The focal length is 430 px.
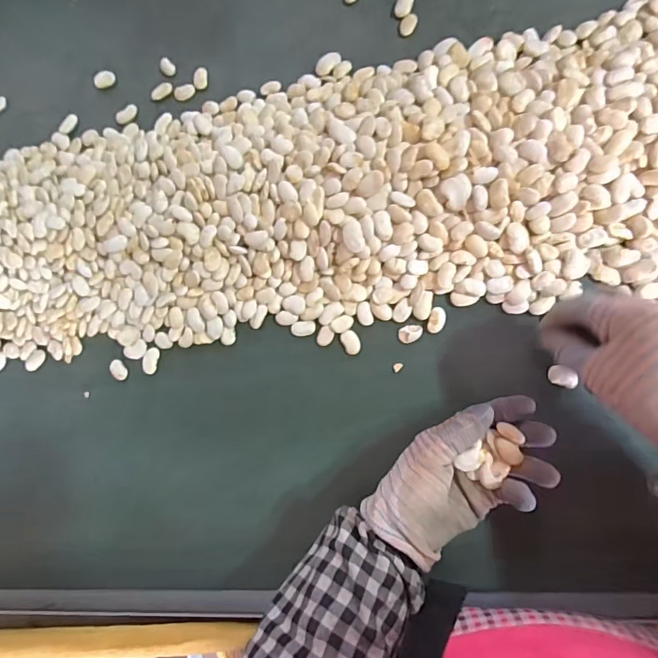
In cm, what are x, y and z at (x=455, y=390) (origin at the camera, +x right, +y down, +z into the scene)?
(11.9, 5.8, 40.1)

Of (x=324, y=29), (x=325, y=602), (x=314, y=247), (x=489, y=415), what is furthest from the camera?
(x=324, y=29)

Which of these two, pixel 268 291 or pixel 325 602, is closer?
pixel 325 602

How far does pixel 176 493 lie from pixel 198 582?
0.09 metres

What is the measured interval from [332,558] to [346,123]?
0.38 metres

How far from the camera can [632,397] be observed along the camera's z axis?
268mm

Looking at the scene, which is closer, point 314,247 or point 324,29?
point 314,247

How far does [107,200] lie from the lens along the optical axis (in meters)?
0.46

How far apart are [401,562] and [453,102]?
1.315 feet

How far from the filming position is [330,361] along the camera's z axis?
16.87 inches

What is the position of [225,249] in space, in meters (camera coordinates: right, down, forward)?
(-0.106, -0.081, 0.438)

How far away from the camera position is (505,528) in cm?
38.6

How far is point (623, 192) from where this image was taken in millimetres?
371

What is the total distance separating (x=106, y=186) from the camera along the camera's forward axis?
1.523 feet

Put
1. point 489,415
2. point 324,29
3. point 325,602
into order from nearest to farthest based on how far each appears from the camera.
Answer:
point 325,602, point 489,415, point 324,29

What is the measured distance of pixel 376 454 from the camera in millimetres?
409

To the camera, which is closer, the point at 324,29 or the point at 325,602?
the point at 325,602

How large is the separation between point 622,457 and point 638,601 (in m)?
0.12

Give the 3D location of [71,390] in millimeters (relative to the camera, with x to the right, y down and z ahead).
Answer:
(-296, 71, 490)

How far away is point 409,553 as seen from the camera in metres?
0.33

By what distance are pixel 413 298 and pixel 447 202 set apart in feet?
0.30

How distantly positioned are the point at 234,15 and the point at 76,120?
22.1cm

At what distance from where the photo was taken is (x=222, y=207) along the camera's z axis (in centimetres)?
42.7
